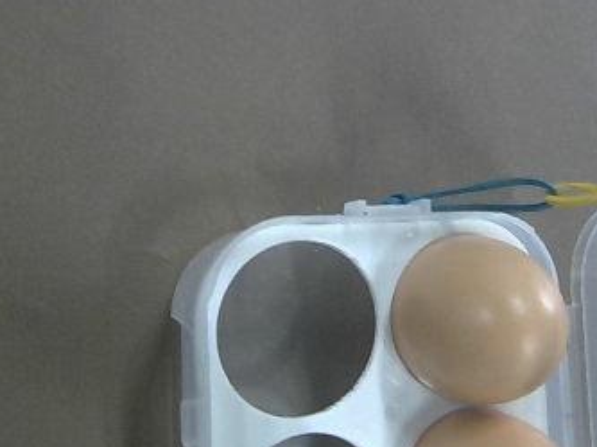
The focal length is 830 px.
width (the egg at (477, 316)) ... 0.044 m.
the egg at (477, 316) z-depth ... 0.204 m.
